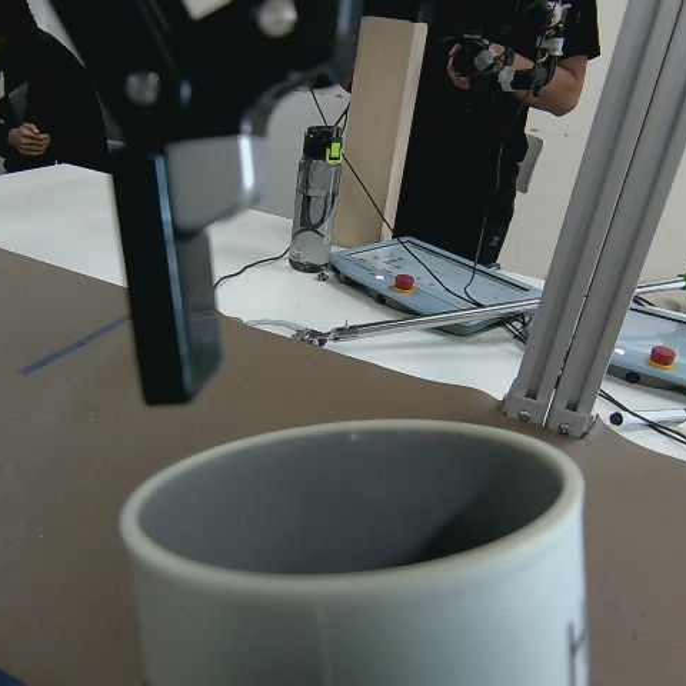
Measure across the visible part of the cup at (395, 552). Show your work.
True size ≈ 8.1 cm
Opposite edges: (127, 552), (583, 552)
Size in the image = 583 − 127 = 456 px
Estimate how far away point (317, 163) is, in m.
1.032
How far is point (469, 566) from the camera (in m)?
0.084
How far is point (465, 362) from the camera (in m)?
0.866
